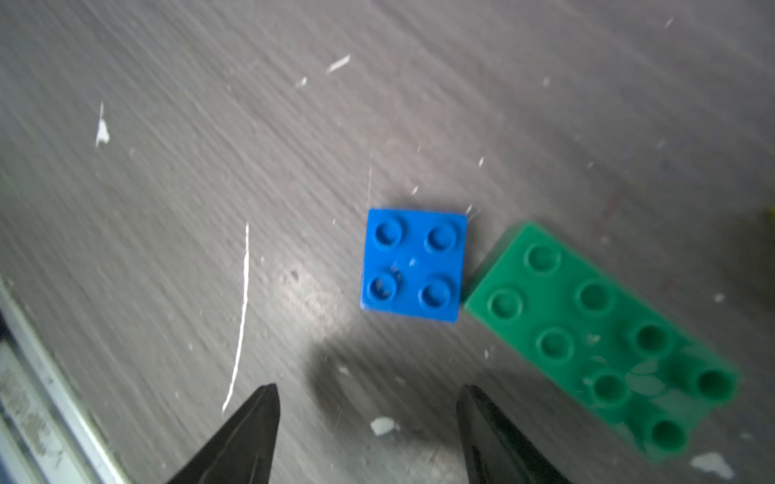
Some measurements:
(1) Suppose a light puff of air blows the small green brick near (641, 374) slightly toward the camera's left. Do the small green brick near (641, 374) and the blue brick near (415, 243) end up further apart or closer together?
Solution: Closer together.
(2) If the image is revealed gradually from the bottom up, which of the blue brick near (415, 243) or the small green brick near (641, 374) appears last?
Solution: The blue brick.
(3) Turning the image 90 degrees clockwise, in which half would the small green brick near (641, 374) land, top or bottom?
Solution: Bottom.
